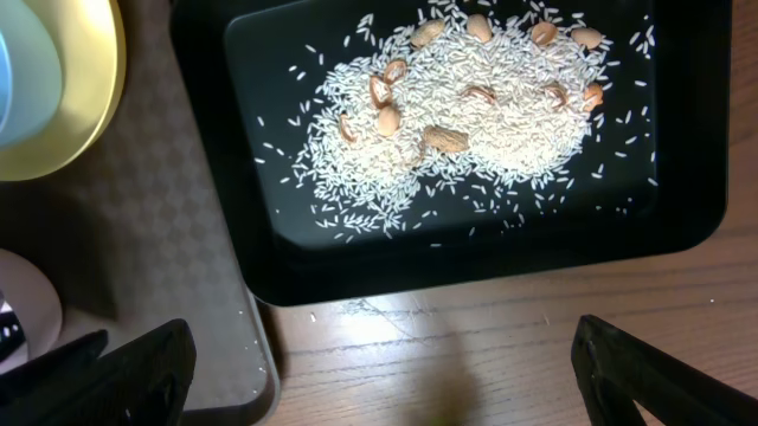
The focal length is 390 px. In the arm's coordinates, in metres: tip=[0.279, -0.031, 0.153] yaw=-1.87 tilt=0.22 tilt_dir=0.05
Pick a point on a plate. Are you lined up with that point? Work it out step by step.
Plate: at (83, 23)
Where the gripper would land: (395, 209)
Gap right in the image: about -0.195 m
Gap up in the image: about 0.116 m
Image right, in the arm's axes = (cos(yaw), sin(yaw)) = (cos(-1.87), sin(-1.87)) = (-0.295, -0.956)
Image up, in the arm's axes = (-sin(yaw), cos(yaw)) = (0.956, -0.295)
Move = gap right * image right + gap up * image up = -0.195 * (-0.295, -0.956) + 0.116 * (0.956, -0.295) = (0.168, 0.152) m
New position = tip + move = (0.279, -0.031) + (0.168, 0.152) = (0.447, 0.121) m
Length of the move = sqrt(0.168^2 + 0.152^2) = 0.227 m
Lined up (within 0.02 m)? 0.227 >= 0.02, so no
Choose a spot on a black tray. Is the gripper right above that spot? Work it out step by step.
Black tray: at (241, 37)
Where the gripper would land: (395, 209)
Gap right in the image: about -0.097 m
Gap up in the image: about 0.107 m
Image right, in the arm's axes = (cos(yaw), sin(yaw)) = (cos(-1.87), sin(-1.87)) = (-0.295, -0.956)
Image up, in the arm's axes = (-sin(yaw), cos(yaw)) = (0.956, -0.295)
Move = gap right * image right + gap up * image up = -0.097 * (-0.295, -0.956) + 0.107 * (0.956, -0.295) = (0.131, 0.061) m
New position = tip + move = (0.279, -0.031) + (0.131, 0.061) = (0.410, 0.030) m
Length of the move = sqrt(0.131^2 + 0.061^2) = 0.145 m
Lined up (within 0.02 m)? 0.145 >= 0.02, so no
